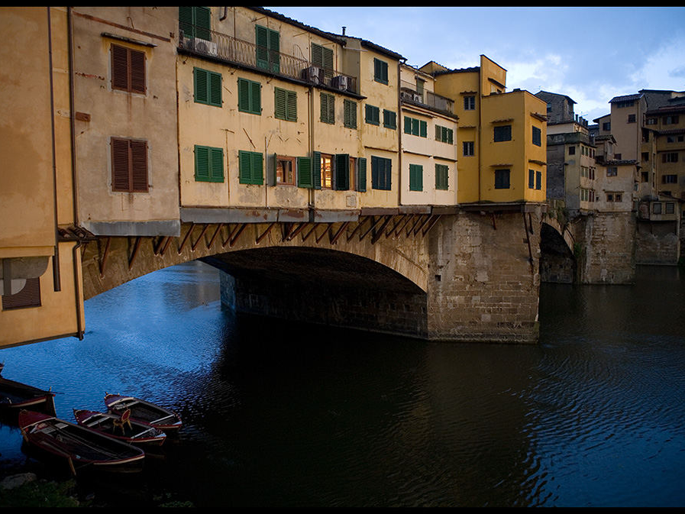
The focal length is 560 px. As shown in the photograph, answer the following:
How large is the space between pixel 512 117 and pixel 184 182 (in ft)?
60.2

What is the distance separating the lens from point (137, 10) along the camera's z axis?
1403cm

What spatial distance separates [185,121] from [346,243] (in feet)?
31.1

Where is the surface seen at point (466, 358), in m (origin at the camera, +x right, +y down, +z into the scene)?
(5.83, 4.78, 26.26)

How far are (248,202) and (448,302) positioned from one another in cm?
1416

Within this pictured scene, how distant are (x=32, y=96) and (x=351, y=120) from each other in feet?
43.0

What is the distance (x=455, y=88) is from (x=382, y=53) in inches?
281

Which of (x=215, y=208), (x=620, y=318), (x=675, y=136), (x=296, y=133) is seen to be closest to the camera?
(x=215, y=208)

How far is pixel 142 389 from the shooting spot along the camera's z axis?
22.0 meters

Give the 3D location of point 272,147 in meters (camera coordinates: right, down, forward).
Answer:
(-2.36, -3.69, 18.65)

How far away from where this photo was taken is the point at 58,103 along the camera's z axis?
1252cm

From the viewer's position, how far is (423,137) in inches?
1055

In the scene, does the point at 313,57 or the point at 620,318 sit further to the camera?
the point at 620,318

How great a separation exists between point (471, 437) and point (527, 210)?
42.7 feet

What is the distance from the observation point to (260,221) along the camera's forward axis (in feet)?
59.1

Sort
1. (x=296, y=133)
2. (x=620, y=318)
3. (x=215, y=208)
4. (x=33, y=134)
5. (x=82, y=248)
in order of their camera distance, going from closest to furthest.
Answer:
1. (x=33, y=134)
2. (x=82, y=248)
3. (x=215, y=208)
4. (x=296, y=133)
5. (x=620, y=318)

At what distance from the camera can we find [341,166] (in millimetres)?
21062

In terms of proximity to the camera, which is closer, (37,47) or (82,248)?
(37,47)

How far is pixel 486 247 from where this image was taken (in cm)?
2817

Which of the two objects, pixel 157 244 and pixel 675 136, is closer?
pixel 157 244

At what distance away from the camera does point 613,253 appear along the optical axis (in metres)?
49.3

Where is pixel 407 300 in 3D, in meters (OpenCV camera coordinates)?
(3.41, 2.28, 29.23)

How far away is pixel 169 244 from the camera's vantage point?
16.1 metres
